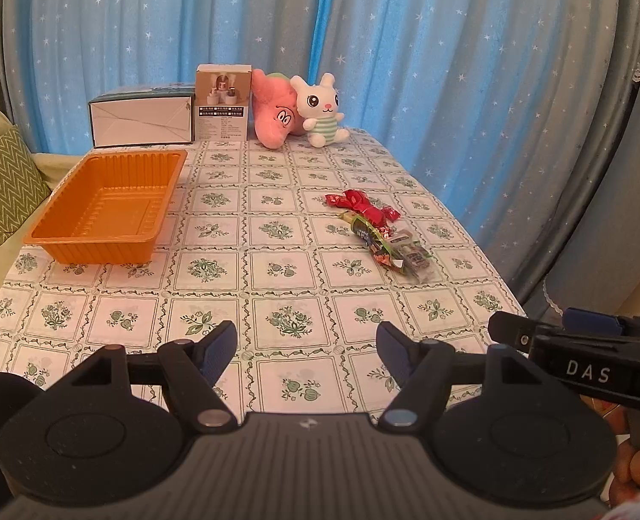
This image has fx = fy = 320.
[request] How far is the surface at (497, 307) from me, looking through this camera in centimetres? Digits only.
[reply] 43.6
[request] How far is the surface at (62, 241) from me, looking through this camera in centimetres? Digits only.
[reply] 30.3
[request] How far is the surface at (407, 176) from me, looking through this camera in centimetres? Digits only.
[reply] 71.5
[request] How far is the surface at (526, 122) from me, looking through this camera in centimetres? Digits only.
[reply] 93.4
